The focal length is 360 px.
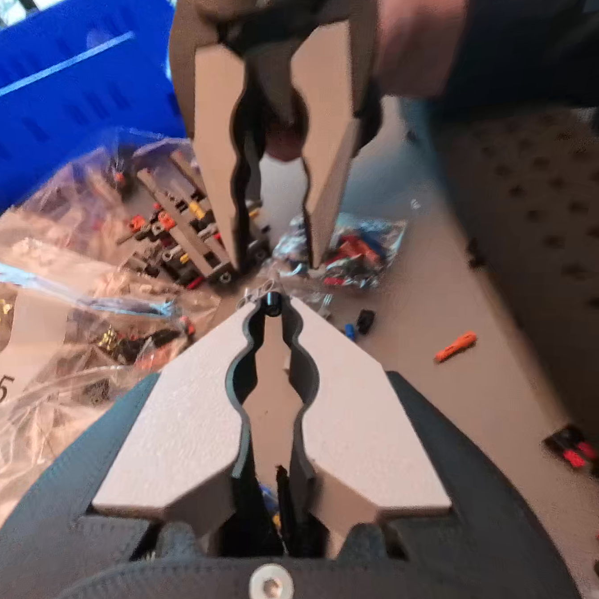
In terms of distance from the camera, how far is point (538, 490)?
0.165 metres

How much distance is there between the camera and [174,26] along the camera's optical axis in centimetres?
18.1

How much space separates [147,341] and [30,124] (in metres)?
0.275

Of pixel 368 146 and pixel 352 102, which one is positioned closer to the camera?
pixel 352 102

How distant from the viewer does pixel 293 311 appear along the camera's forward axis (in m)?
0.122

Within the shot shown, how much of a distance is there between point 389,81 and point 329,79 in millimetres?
118

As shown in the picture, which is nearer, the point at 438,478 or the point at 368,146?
the point at 438,478

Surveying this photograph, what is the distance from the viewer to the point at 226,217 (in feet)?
0.558

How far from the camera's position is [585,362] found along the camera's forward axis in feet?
0.571

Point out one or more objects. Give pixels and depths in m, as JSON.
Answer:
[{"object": "orange pin", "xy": [455, 346], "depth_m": 0.207}, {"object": "small black pin", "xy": [271, 308], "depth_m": 0.137}, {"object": "blue bin", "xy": [41, 97], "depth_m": 0.337}]

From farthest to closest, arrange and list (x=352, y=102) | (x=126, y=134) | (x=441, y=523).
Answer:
(x=126, y=134) > (x=352, y=102) > (x=441, y=523)

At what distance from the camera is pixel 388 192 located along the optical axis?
0.975 ft

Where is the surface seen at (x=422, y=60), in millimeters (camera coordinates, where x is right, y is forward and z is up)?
(77, 259, 151)

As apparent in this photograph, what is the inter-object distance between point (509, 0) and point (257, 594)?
324 mm

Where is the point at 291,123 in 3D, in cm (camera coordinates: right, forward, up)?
(-0.6, 20.0, 9.0)

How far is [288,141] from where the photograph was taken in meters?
0.216

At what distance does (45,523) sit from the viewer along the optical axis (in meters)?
0.053

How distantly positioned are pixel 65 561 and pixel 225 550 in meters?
0.140
